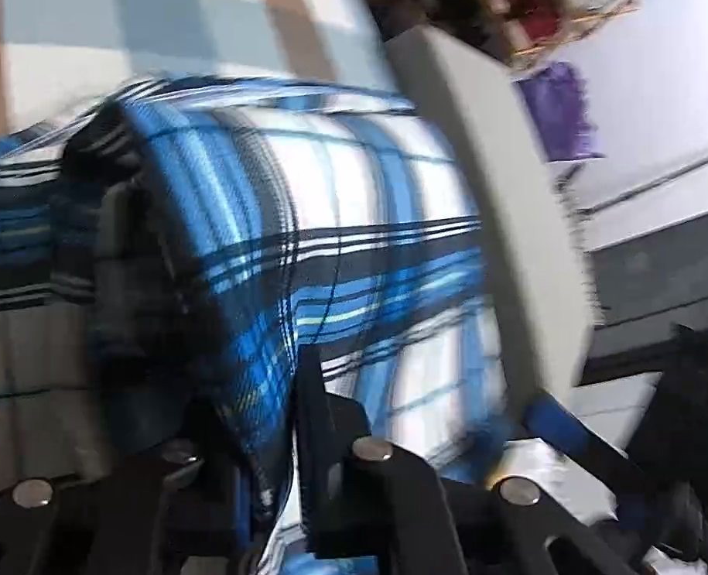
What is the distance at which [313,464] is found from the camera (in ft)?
0.276

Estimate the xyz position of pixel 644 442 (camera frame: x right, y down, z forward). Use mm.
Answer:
(137, 73, 182)

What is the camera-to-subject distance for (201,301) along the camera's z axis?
0.085 metres

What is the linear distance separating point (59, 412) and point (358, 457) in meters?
0.093

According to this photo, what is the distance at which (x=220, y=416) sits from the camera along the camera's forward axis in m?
0.088

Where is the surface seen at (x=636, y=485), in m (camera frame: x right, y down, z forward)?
(0.125, 0.087, 0.166)

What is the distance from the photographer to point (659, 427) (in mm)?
179

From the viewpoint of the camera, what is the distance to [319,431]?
0.093 meters

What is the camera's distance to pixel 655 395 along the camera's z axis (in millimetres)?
188

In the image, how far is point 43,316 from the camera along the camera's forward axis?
0.116 meters

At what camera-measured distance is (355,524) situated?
7.2 centimetres

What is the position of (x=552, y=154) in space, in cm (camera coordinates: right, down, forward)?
(48.8, -30.1, 104.0)

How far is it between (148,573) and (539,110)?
116.7 centimetres

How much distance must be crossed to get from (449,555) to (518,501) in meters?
0.020

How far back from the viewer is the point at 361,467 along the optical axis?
8.1 centimetres
